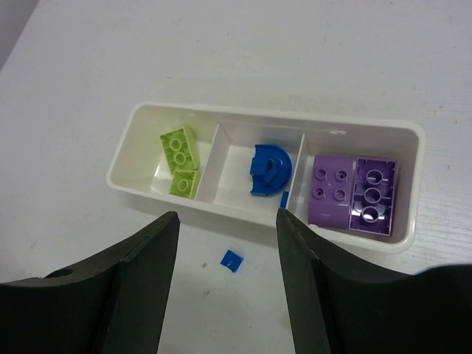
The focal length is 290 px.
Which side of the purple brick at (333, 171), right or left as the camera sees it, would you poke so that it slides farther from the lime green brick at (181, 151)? left
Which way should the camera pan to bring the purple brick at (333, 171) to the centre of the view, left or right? right
